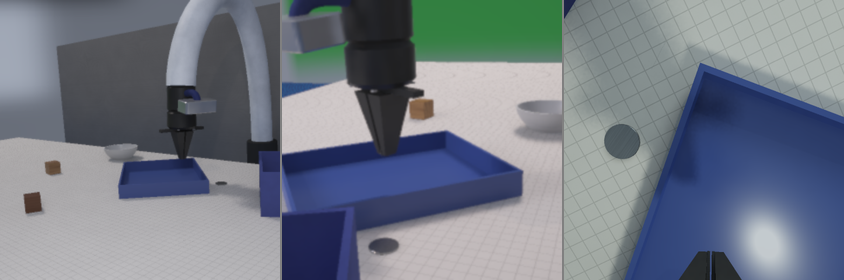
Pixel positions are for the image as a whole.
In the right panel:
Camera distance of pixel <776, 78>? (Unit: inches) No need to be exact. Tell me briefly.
The camera sees pixel <776, 78> at a depth of 6 in.

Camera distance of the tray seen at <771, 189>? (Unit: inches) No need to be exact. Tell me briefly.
The camera sees the tray seen at <771, 189> at a depth of 6 in.

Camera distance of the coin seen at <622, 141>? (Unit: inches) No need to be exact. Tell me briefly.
The camera sees the coin seen at <622, 141> at a depth of 6 in.

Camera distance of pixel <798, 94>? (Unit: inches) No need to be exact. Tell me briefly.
The camera sees pixel <798, 94> at a depth of 6 in.

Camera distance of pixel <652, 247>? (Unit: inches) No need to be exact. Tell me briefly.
The camera sees pixel <652, 247> at a depth of 6 in.

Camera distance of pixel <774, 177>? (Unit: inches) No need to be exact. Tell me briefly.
The camera sees pixel <774, 177> at a depth of 6 in.

